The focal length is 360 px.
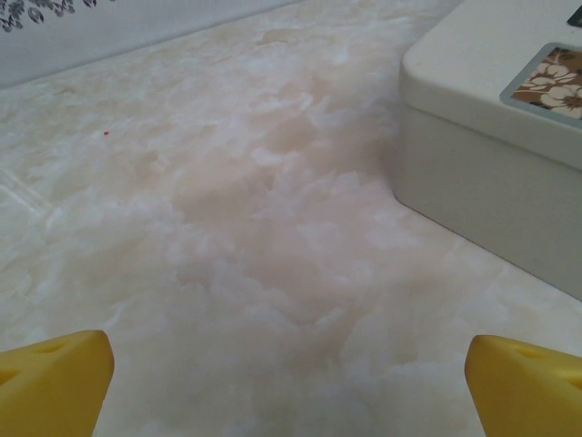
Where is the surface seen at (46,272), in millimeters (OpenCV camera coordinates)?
(-151, 32, 225)

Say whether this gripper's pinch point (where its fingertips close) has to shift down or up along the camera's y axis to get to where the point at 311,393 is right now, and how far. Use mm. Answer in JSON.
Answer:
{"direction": "down", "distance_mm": 41}

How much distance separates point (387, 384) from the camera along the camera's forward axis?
0.153m

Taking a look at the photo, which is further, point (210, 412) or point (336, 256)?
point (336, 256)

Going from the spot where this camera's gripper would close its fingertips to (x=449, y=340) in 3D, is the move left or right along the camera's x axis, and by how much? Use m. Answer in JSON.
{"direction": "right", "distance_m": 0.073}

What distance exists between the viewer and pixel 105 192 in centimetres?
25.8

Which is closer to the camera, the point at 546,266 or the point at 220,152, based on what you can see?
the point at 546,266

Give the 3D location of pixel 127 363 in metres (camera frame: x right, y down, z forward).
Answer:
(-0.080, 0.072, 0.180)

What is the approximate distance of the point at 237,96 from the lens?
295 millimetres

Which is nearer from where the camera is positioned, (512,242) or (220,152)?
(512,242)

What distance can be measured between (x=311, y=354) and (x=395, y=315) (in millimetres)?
44

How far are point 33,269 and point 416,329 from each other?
0.766ft

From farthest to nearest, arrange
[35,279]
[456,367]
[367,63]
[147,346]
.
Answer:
1. [367,63]
2. [35,279]
3. [147,346]
4. [456,367]

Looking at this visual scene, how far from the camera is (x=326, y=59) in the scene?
0.992 ft

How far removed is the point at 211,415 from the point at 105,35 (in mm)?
423

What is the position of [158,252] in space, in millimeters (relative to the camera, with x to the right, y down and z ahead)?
(-77, 19, 217)

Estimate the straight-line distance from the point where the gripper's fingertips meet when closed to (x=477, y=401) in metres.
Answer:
0.050

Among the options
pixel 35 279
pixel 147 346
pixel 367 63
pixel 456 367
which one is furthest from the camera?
pixel 367 63

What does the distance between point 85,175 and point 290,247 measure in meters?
0.181

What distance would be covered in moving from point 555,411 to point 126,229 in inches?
9.03

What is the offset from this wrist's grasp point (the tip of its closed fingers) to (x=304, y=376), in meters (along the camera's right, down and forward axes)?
(0.008, 0.036, 0.067)

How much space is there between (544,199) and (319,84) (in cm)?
19.5

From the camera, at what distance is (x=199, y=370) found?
17.1cm

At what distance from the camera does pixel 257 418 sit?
15.5cm

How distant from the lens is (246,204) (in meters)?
0.226

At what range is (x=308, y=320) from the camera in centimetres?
17.6

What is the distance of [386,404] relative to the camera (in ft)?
0.487
